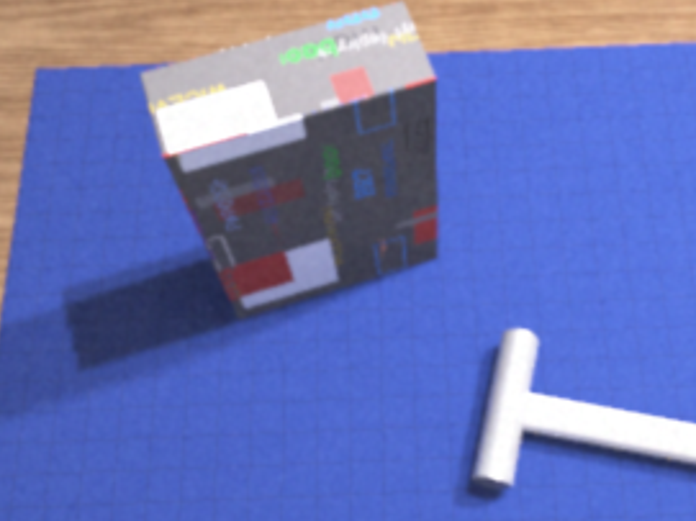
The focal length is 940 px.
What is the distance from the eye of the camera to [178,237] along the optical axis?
754 mm

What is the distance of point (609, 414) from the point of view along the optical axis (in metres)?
0.626

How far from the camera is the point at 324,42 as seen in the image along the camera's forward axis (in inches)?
22.14

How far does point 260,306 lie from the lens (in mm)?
707

